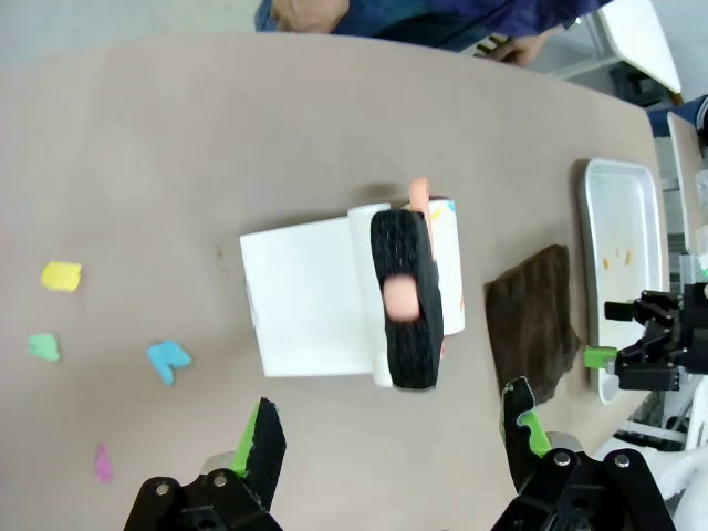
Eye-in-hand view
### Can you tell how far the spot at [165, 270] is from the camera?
0.25 meters

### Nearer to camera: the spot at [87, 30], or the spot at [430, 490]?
the spot at [430, 490]

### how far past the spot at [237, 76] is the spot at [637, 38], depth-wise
0.47 meters

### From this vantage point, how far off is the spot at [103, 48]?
0.22 meters

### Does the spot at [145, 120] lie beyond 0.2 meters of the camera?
yes

